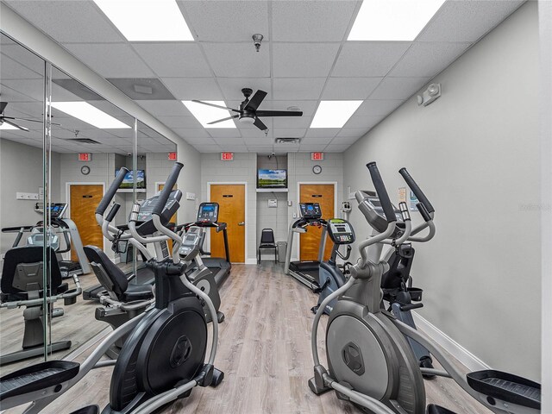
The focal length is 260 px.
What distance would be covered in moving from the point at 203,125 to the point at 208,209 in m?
1.57

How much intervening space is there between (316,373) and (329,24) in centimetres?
260

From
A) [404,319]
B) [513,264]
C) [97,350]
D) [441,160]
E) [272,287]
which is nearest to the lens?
[97,350]

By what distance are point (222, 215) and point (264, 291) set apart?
278cm

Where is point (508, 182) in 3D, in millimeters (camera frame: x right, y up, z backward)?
(1686, 178, -1868)

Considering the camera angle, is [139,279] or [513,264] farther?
[139,279]

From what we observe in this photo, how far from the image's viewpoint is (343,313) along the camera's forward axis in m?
1.72

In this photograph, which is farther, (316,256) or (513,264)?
(316,256)

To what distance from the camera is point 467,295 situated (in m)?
2.26

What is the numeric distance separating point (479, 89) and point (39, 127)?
3610 millimetres

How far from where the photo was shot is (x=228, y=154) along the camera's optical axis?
251 inches

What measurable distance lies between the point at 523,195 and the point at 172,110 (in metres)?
3.94

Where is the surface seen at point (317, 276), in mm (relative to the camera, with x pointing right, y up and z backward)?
(760, -1262, -4680)

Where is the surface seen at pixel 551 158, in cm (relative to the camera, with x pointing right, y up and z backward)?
(63, 11, -58)

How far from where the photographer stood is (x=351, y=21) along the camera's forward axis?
1.94 m

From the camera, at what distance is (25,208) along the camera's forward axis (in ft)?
6.48

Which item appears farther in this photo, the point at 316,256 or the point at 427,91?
the point at 316,256

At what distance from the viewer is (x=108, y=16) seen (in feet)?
6.19

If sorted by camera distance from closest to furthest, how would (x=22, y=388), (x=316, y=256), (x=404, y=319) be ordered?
1. (x=22, y=388)
2. (x=404, y=319)
3. (x=316, y=256)

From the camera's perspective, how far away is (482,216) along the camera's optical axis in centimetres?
211

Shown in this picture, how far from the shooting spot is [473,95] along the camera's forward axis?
7.27 ft

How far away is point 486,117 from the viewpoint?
2.07 m

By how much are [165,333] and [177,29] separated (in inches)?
87.7
